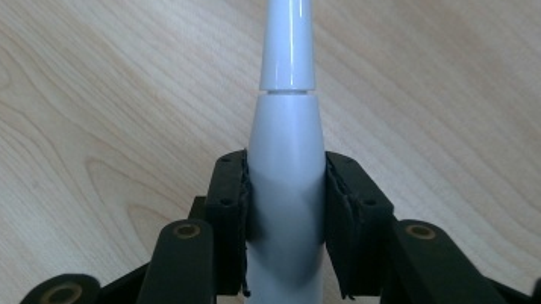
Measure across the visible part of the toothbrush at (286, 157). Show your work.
True size: about 2.1 cm
Opposite edges: (247, 156), (325, 158)
Apparent size = sqrt((325 - 247)^2 + (158 - 156)^2) = 78 px
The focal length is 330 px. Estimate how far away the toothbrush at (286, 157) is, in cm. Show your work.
Distance from the camera = focal length * true size / apparent size = 330 * 2.1 / 78 = 8.9 cm
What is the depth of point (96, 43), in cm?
15.5
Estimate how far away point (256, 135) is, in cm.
8.9
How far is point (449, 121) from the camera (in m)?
0.149
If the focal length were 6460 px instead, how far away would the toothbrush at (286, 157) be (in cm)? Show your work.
Distance from the camera = focal length * true size / apparent size = 6460 * 2.1 / 78 = 173.9 cm
